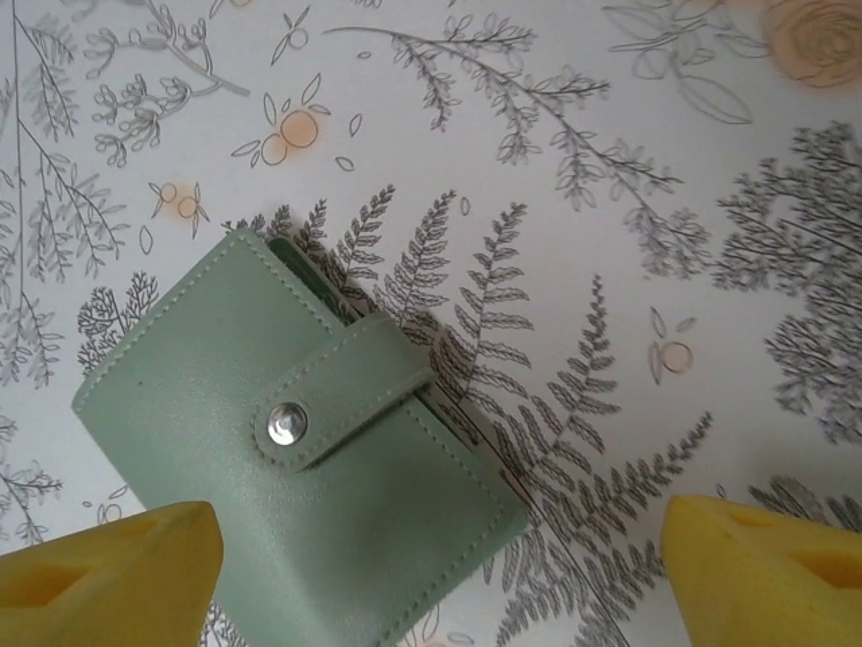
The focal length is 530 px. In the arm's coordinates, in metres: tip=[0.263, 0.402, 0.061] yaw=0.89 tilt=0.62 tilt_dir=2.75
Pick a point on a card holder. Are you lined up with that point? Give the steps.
Card holder: pixel (299, 465)
Where the gripper would land if lowered vertically: (465, 495)
Error right in the image ~ -0.038 m
Error up in the image ~ 0.008 m
Image right, in the arm's axes = (cos(yaw), sin(yaw)) = (cos(0.89), sin(0.89)) = (0.629, 0.777)
Image up, in the arm's axes = (-sin(yaw), cos(yaw)) = (-0.777, 0.629)
Move = error right * image right + error up * image up = -0.038 * (0.629, 0.777) + 0.008 * (-0.777, 0.629) = (-0.030, -0.024) m
Goal = tip + move = (0.263, 0.402) + (-0.030, -0.024) = (0.233, 0.378) m
Length of the move = sqrt((-0.030)**2 + (-0.024)**2) = 0.038 m
Lined up (within 0.02 m)? 0.038 >= 0.02, so no
